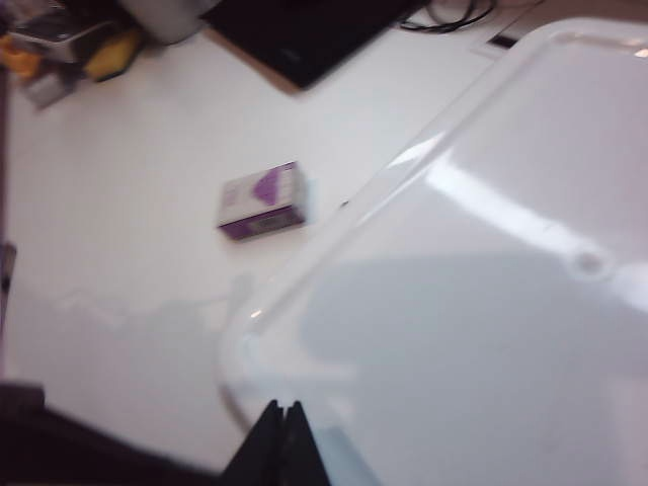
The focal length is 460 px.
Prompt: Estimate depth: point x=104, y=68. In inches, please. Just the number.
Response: 30.8

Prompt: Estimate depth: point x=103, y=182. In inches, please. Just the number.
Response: 22.5

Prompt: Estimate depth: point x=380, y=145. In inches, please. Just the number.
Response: 16.2

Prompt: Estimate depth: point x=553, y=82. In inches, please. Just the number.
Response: 14.4

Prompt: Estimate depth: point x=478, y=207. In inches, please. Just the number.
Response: 12.5

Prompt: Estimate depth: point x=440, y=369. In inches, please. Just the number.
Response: 10.2

